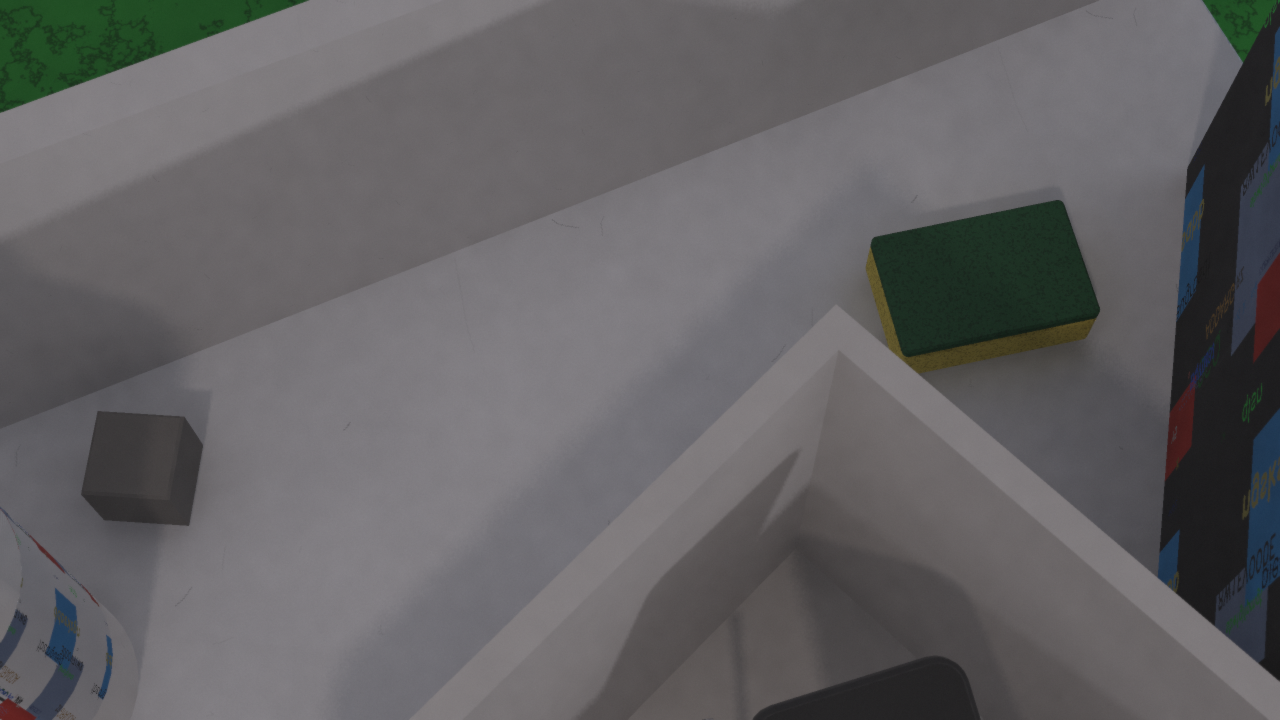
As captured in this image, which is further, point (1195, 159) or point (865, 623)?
point (1195, 159)

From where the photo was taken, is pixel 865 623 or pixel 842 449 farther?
pixel 865 623

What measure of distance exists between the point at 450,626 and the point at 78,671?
6.20 inches

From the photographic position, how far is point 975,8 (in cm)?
86.6

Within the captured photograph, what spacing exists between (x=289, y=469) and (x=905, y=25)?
34.2 centimetres

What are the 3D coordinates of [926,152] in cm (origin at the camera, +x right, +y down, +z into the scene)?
(13.5, -9.8, 88.1)

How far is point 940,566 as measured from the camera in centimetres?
67.9

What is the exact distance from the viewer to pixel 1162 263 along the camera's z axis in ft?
2.810

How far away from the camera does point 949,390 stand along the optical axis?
32.82 inches

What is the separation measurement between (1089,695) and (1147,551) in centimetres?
16.2

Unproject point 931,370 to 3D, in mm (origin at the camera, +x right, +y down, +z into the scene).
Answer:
(130, 5, 835)

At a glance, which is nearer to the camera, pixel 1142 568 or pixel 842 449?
pixel 1142 568

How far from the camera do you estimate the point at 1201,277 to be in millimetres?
805

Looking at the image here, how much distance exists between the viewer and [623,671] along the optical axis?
2.288 ft

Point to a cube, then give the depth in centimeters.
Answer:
(142,468), 78.4 centimeters

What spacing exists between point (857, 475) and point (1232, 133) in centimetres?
24.7

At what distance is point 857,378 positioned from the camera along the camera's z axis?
0.608m

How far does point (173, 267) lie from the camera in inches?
30.43
